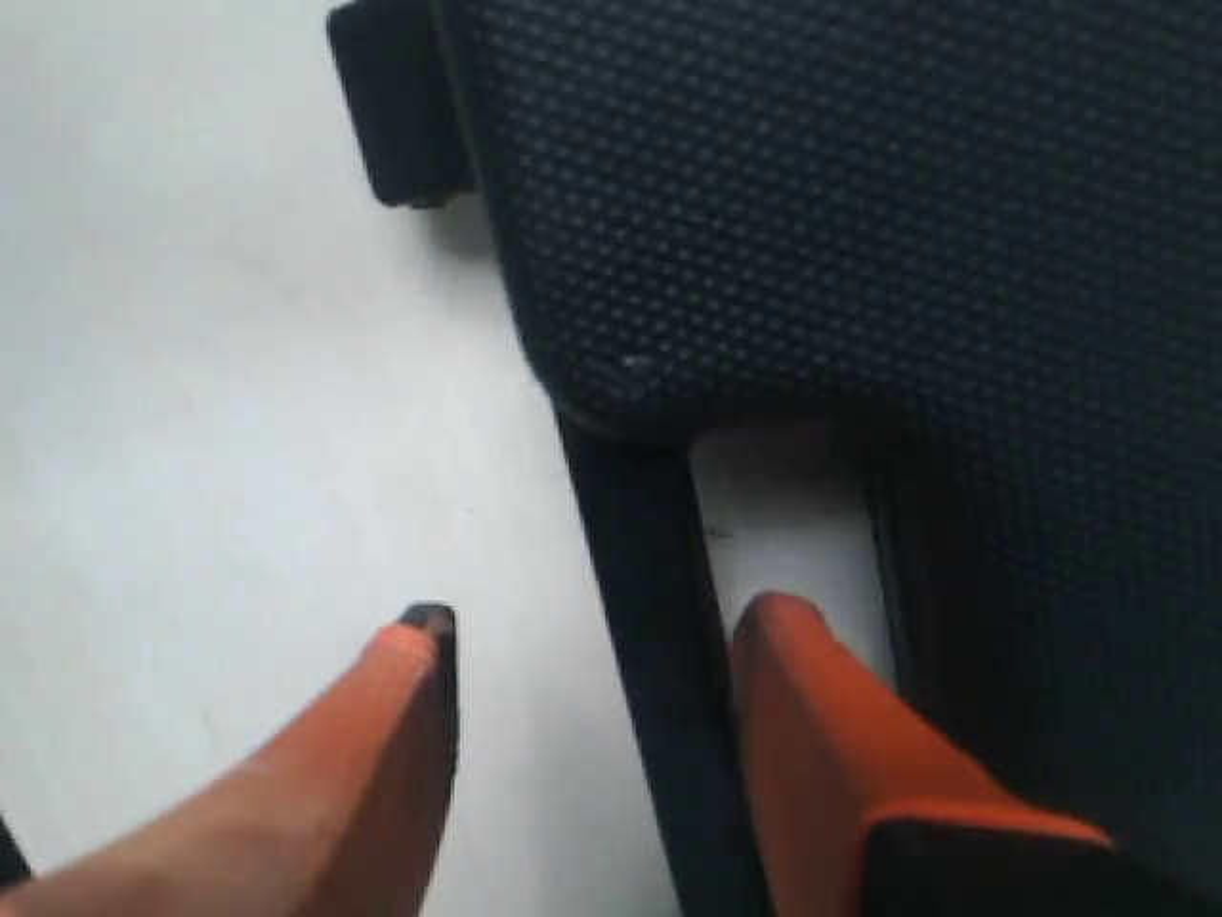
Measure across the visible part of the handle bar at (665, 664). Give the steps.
True size ≈ 1.4 cm
Endpoints: (619, 676), (725, 649)
Apparent size = √((725 − 619)² + (676 − 649)²) = 109 px
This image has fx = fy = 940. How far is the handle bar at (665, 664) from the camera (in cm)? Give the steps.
Distance = focal length × true size / apparent size = 940 × 1.4 / 109 = 12.1 cm
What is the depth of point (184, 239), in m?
0.152
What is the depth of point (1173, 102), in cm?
9.3
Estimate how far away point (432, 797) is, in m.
0.103
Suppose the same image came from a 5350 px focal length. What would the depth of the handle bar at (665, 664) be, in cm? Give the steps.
Distance = focal length × true size / apparent size = 5350 × 1.4 / 109 = 68.7 cm
